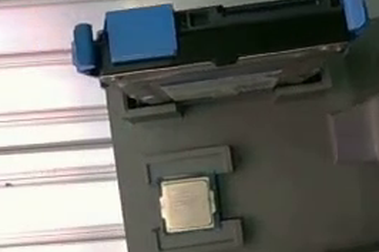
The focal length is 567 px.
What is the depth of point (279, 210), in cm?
36.8
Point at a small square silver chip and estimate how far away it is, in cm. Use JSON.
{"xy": [185, 204], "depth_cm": 35.5}
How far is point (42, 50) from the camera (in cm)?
37.8
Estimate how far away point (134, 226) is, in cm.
36.4
